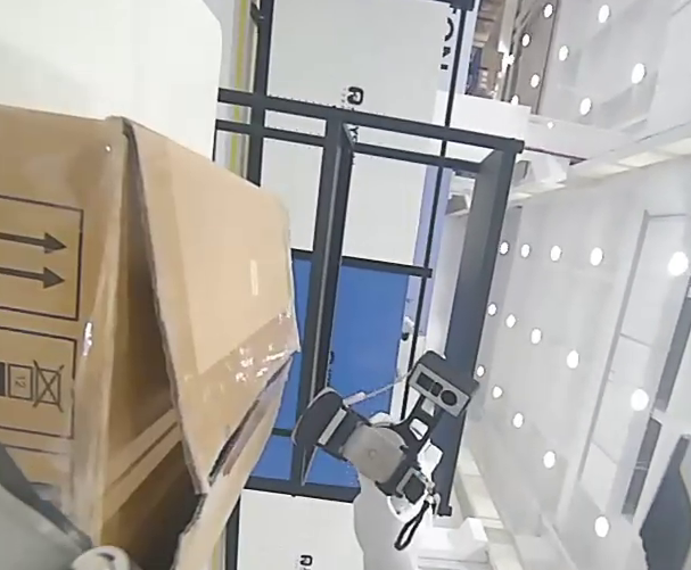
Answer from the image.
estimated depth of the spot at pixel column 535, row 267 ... 721.4 cm
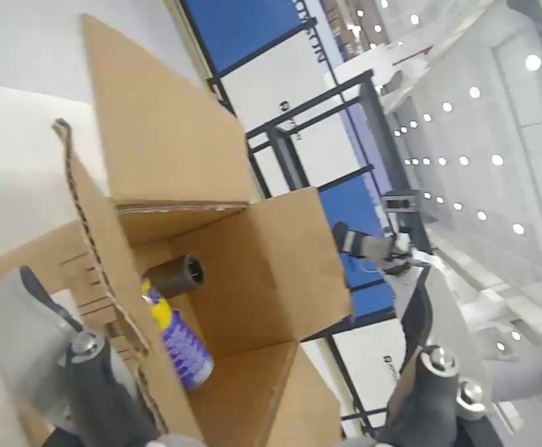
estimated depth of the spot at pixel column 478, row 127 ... 617.4 cm
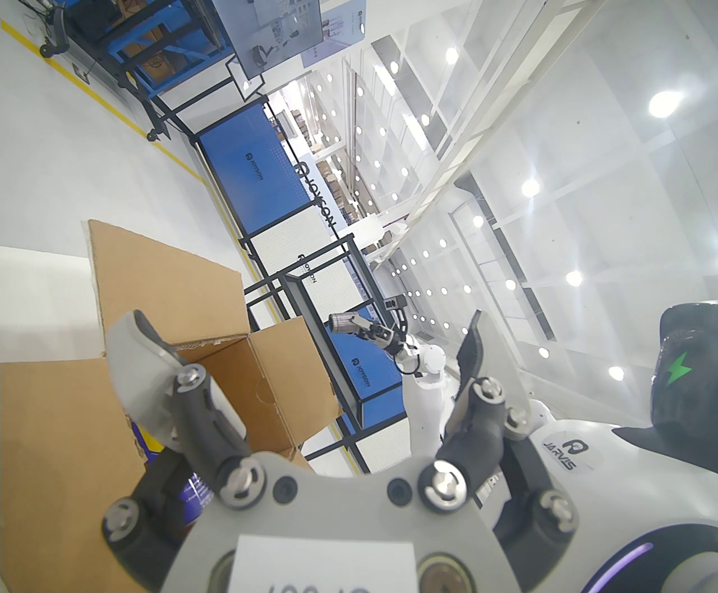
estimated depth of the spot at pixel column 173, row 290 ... 31.4 cm
